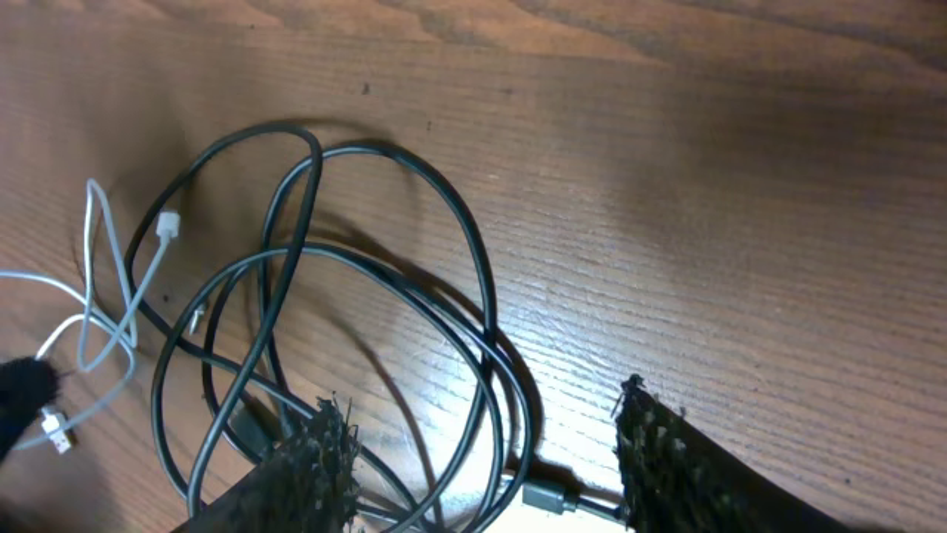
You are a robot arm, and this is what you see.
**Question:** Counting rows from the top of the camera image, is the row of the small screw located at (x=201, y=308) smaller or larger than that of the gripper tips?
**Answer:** smaller

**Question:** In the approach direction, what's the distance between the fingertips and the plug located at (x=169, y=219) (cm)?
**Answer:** 18.6

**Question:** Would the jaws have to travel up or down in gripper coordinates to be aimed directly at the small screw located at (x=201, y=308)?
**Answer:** down

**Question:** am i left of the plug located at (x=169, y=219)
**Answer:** no

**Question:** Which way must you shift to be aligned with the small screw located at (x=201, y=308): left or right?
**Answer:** left

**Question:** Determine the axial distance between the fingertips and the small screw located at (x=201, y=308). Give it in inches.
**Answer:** 6.3

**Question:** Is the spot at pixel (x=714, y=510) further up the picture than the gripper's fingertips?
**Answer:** no

